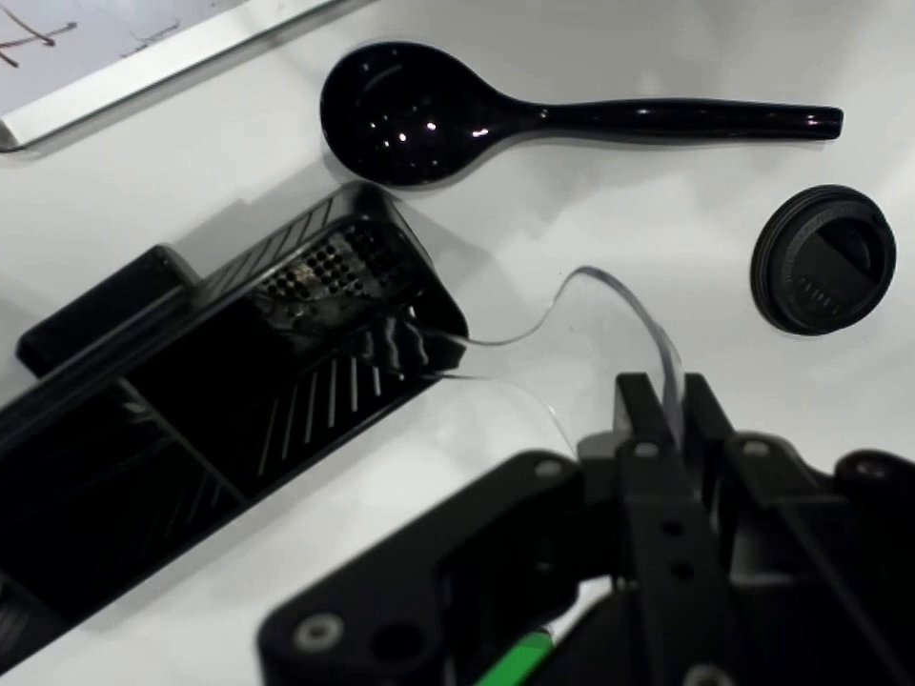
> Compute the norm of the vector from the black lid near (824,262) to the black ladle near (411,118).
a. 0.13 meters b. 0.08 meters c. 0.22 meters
c
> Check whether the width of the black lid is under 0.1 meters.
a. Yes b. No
a
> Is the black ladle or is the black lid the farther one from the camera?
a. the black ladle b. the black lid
b
